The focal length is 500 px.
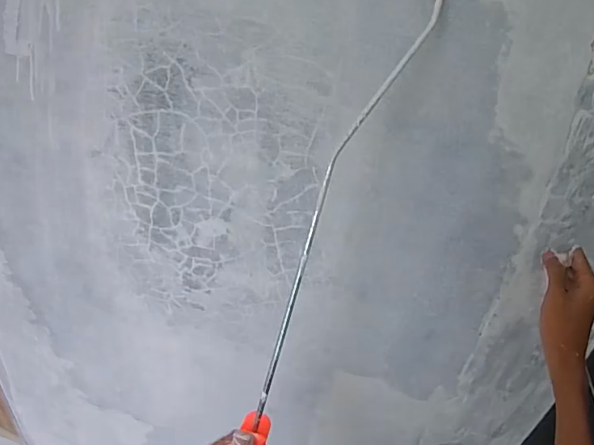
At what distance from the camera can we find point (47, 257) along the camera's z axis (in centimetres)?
70.1

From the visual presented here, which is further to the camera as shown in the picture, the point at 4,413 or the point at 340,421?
the point at 4,413

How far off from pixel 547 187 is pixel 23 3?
2.129ft

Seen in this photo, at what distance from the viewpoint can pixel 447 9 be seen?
1.397ft

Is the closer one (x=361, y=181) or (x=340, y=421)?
(x=361, y=181)

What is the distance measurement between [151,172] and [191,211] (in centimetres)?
6.8

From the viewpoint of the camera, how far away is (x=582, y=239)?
0.526 m

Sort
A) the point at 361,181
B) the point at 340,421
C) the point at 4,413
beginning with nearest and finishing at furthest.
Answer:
1. the point at 361,181
2. the point at 340,421
3. the point at 4,413

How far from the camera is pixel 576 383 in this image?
40.5cm

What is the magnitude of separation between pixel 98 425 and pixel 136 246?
533 mm

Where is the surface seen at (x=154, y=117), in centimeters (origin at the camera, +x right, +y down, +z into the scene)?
(-16.2, -11.9, 54.2)

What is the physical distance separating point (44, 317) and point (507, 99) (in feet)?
2.564

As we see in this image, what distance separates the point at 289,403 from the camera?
2.490ft

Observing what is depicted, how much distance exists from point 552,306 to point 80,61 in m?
0.573

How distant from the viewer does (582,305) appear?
1.374ft

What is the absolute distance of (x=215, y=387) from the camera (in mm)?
769

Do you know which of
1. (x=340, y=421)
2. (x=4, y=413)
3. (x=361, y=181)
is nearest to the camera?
(x=361, y=181)

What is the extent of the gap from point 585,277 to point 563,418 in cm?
14.1

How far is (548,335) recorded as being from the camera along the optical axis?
42.8cm

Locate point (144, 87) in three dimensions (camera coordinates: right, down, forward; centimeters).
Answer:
(-17.1, -15.0, 52.5)

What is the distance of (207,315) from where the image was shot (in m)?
0.685

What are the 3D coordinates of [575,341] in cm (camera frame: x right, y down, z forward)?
(26.9, 11.8, 42.0)
